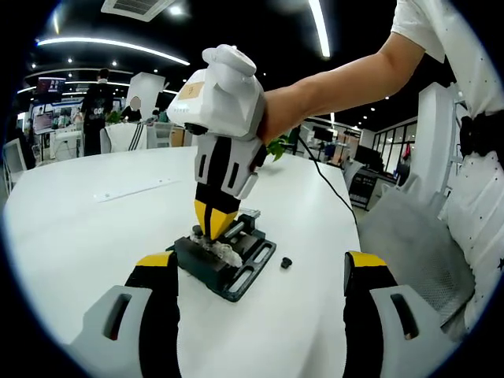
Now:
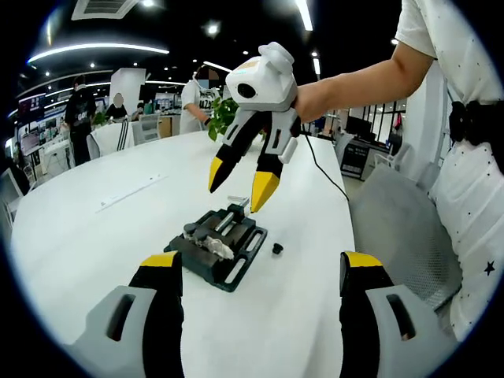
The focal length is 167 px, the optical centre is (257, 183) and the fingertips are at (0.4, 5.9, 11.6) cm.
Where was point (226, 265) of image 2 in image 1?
[232, 273]
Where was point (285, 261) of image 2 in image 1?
[293, 275]
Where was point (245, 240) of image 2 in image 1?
[253, 251]
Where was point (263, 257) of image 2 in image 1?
[271, 270]
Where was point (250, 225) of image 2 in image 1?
[260, 237]
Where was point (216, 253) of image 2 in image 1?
[223, 259]
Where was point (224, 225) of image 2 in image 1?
[234, 233]
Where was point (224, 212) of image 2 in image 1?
[234, 221]
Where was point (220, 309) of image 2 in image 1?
[221, 318]
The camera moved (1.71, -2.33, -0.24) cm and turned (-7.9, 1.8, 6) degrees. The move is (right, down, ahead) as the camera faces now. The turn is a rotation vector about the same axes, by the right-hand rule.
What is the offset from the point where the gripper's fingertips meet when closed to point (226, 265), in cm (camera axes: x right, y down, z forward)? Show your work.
Match in image 1: (232, 273)
Lens distortion: significant, but it mostly cancels in the depth
With the camera's turn undone = (232, 273) rotated by (7.9, -1.8, -6) degrees = (236, 248)
Disparity in y = 248 - 265 = -17 px
Pixels from centre = 248 - 183 = 65 px
Depth = (focal length · move down - pixels from centre · move ahead) / disparity = (167 · (-2.33) - 65 · (-0.24)) / (-17) = (-389.11 - (-15.6)) / (-17) = -373.51 / (-17) = 22.0 cm
Right of the camera ≈ -4.5 cm
Down from the camera ≈ 12.1 cm
Offset = (right, down, depth) - fingertips = (-4.5, 12.1, 22.0) - (0.4, 5.9, 11.6) = (-4.9, 6.2, 10.4) cm
Would the fingertips close on that exact spot? no
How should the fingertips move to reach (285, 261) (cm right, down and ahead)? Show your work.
Match in image 1: (293, 275)
Lens distortion: too large to triangulate
Depth by eye ≈ 26.4 cm
Right of the camera ≈ 5.0 cm
Down from the camera ≈ 13.7 cm
Offset = (right, down, depth) - fingertips = (5.0, 13.7, 26.4) - (0.4, 5.9, 11.6) = (4.6, 7.8, 14.8) cm
Would the fingertips close on that exact spot? no
